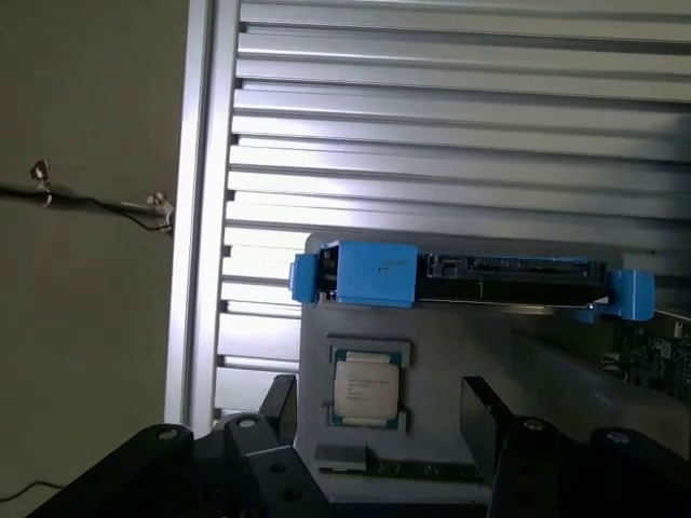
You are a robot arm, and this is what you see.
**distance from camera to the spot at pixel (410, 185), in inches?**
Estimated at 11.5 inches.

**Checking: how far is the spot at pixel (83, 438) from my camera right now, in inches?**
Close to 44.5 inches.

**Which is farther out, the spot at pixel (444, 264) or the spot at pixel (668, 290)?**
The more distant is the spot at pixel (668, 290).

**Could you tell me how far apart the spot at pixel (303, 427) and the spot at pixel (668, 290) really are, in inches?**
Approximately 10.4 inches.

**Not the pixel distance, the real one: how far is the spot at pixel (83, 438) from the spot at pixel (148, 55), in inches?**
Around 40.6 inches.

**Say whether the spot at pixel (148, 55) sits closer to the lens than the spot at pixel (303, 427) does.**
no

